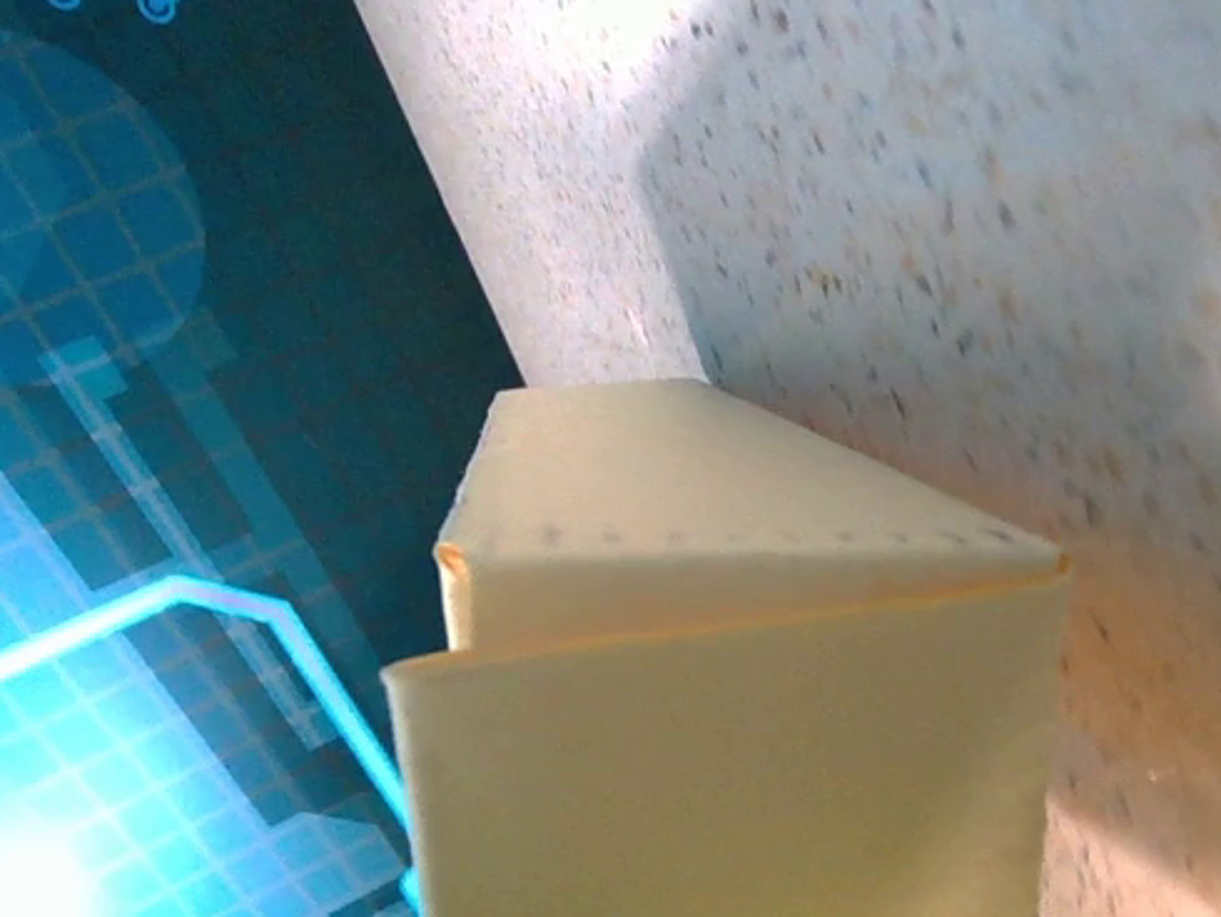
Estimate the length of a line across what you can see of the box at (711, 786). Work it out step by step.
Real size ≈ 3.9 cm
Opposite edges: (409, 786), (1045, 786)
Size in pixels = 1045 - 409 = 636 px
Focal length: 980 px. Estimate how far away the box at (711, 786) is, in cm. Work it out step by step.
Depth = focal length × real size / size in pixels = 980 × 3.9 / 636 = 6.0 cm
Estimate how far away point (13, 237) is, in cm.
53.2
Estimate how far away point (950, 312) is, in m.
0.103
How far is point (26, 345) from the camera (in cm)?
55.0
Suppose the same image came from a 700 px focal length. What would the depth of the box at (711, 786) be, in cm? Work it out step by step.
Depth = focal length × real size / size in pixels = 700 × 3.9 / 636 = 4.3 cm
